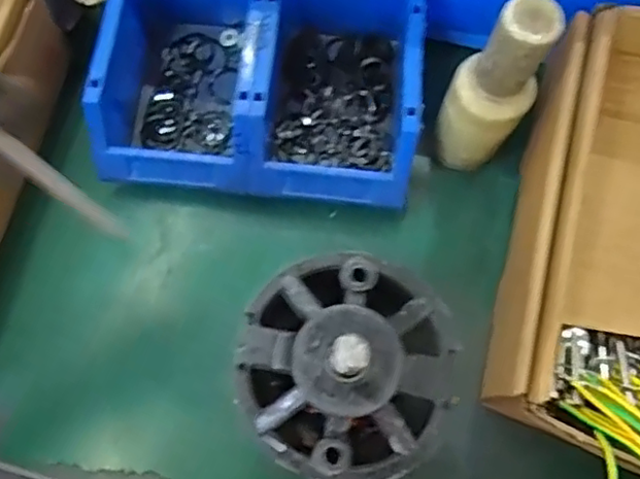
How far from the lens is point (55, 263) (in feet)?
1.487

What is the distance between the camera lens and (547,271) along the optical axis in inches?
13.87

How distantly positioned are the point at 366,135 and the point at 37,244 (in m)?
0.252

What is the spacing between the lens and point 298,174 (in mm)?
428

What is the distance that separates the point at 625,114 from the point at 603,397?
0.214 meters

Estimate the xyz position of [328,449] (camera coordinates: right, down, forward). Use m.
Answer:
(0.002, 0.064, 0.198)

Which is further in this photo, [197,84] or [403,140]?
[197,84]

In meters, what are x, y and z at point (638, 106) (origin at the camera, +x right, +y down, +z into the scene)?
(0.225, -0.094, 0.458)

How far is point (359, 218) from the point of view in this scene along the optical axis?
46.0cm

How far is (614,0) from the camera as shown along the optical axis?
403mm

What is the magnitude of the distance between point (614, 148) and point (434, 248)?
0.143 meters

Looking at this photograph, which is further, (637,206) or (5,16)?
(637,206)

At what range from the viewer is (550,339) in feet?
1.118

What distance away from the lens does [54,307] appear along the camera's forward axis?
446mm

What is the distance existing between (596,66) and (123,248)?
335 millimetres

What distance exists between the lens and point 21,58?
0.408 m

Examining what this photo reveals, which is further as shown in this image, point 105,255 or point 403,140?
point 105,255

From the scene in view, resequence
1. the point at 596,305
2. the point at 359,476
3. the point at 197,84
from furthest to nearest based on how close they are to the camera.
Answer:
the point at 197,84, the point at 596,305, the point at 359,476

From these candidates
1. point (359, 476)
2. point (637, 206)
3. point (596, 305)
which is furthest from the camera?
point (637, 206)

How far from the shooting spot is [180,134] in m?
0.466

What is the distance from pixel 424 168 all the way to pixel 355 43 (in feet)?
0.356

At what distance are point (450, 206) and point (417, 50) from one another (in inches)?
4.47

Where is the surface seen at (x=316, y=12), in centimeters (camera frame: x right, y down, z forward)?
(-0.2, -16.6, 45.9)
